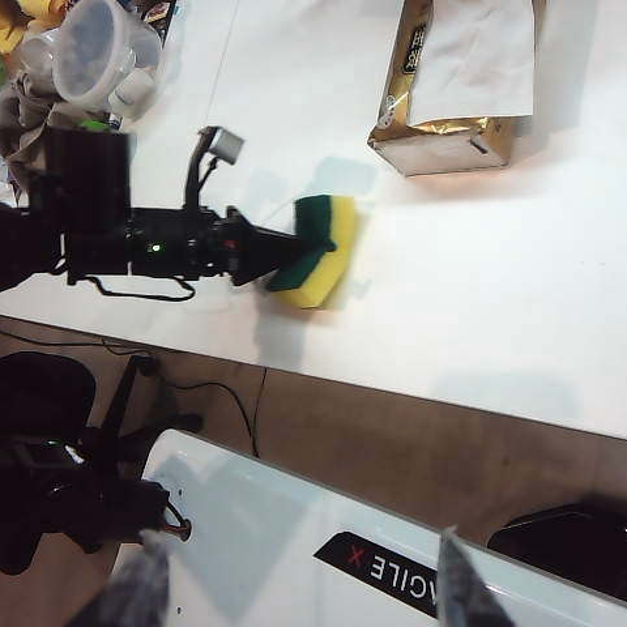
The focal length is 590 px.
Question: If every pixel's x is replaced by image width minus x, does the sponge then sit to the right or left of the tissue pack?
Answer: right

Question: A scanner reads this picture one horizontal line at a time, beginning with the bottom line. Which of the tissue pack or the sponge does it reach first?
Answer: the sponge

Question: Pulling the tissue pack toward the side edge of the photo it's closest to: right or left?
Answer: right

